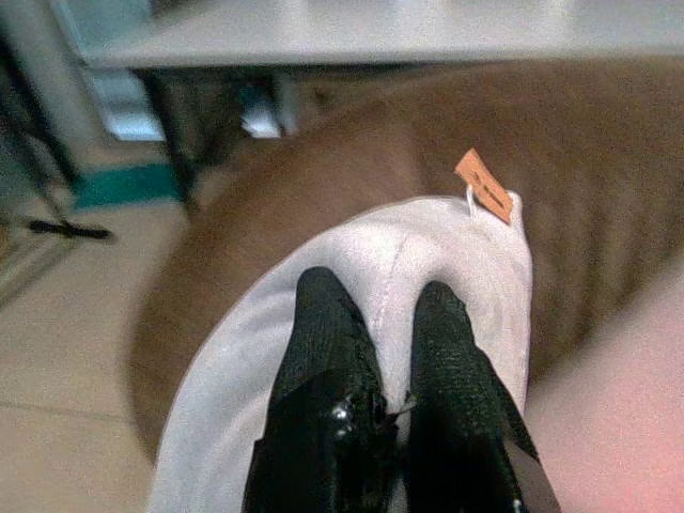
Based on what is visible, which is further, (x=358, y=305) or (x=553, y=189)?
(x=553, y=189)

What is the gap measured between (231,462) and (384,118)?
0.40m

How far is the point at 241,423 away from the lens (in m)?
0.10

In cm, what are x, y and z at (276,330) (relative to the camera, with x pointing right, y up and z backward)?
(-1.6, -2.0, -10.7)

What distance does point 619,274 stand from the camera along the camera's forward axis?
39.2cm

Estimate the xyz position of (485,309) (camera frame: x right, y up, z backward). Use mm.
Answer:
(35, -14, -104)

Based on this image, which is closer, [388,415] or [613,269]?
[388,415]

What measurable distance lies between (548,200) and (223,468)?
0.40m

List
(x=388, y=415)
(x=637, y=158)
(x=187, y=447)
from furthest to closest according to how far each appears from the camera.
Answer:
(x=637, y=158), (x=187, y=447), (x=388, y=415)

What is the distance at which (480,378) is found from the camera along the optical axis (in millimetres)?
62

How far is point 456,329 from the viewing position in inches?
2.72

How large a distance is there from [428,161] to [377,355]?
0.39m

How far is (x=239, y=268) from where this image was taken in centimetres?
38.3

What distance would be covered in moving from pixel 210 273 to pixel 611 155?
0.38 m

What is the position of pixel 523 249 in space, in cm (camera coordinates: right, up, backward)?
(6.8, 0.1, -16.3)

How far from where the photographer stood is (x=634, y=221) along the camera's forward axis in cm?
38.9

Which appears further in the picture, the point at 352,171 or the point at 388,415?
the point at 352,171

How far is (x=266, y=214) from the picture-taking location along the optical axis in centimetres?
40.2

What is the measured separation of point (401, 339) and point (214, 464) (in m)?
0.06

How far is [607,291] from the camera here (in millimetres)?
394

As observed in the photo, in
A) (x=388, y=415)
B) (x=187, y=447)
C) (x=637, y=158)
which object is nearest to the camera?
(x=388, y=415)

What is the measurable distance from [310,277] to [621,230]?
1.332 ft

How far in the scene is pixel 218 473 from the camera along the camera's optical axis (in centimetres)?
9.7
